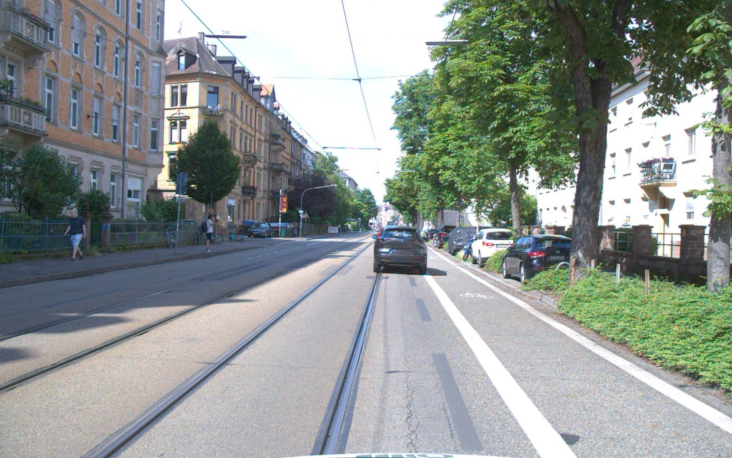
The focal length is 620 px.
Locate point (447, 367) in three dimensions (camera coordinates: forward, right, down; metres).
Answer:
(6.72, 0.82, 1.48)

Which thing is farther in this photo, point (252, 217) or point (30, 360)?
point (252, 217)

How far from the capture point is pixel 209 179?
47.3 meters

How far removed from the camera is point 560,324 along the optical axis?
10385 millimetres

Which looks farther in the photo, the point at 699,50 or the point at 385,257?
the point at 385,257

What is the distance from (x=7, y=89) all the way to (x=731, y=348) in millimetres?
28262

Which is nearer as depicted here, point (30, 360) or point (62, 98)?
point (30, 360)

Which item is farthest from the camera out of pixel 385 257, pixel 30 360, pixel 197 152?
pixel 197 152

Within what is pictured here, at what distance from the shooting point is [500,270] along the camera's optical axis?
23.1 metres

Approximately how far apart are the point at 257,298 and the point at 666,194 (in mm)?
26165

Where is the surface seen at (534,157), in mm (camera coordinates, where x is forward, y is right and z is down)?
(20740, 5481, -2161)

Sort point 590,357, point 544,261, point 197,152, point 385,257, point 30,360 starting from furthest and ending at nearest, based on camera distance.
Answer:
point 197,152, point 385,257, point 544,261, point 590,357, point 30,360

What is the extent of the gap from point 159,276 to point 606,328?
12384mm

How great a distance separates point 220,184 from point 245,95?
83.4 feet

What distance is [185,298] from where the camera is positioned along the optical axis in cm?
1200

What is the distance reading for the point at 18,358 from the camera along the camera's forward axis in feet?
21.5

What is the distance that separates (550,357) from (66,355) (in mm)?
5682

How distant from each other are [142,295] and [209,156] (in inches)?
1428

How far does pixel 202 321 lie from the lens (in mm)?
9331

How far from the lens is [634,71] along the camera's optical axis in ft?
42.7

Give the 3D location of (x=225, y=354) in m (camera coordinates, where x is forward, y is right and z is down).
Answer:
(7.21, -1.71, 1.44)

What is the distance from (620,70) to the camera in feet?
43.0

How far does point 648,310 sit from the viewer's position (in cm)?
906
